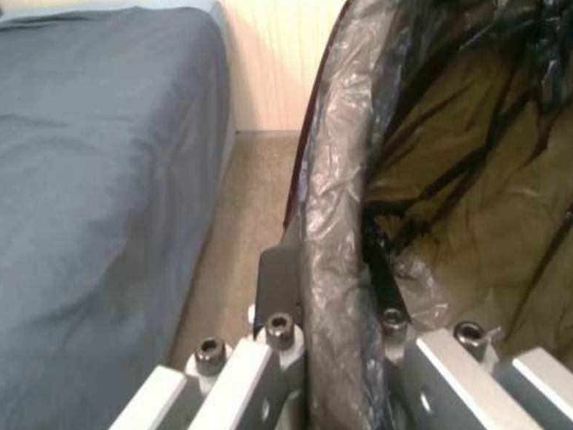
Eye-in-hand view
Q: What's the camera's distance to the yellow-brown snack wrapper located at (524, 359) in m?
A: This photo doesn't show any yellow-brown snack wrapper.
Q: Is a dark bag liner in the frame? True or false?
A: True
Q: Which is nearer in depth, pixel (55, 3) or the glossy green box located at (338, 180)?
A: This image doesn't seem to have a glossy green box in it.
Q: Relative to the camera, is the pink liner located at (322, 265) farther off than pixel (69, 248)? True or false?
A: I can't find the pink liner in this picture.
